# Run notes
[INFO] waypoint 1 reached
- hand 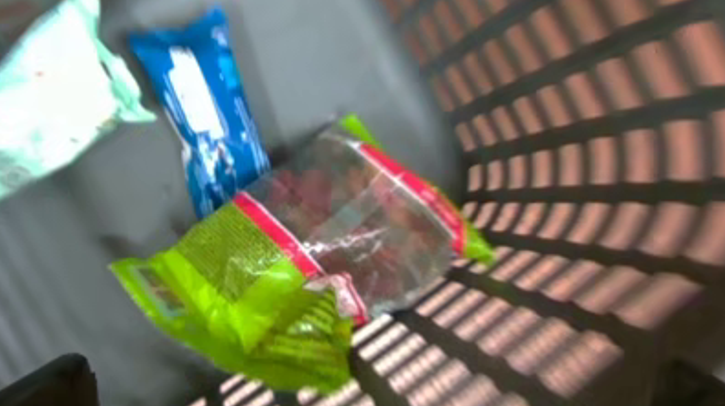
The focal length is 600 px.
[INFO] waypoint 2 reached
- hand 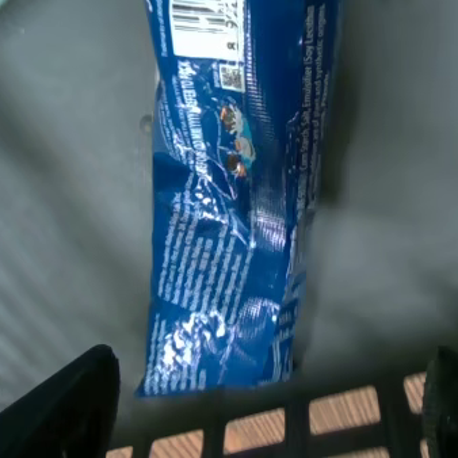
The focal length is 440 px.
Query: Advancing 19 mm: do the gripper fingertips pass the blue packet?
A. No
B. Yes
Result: A
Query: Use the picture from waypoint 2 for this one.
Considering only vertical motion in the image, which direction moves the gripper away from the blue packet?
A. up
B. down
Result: B
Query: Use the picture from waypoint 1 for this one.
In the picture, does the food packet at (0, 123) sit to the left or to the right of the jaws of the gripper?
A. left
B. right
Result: A
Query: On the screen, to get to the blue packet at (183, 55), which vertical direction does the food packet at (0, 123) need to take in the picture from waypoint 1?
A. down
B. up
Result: B
